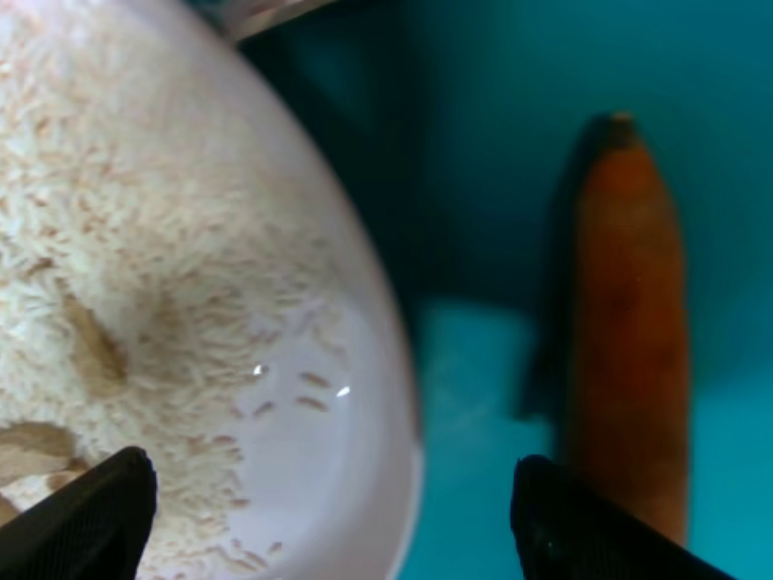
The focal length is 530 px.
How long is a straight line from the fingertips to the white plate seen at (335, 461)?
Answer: 2.3 centimeters.
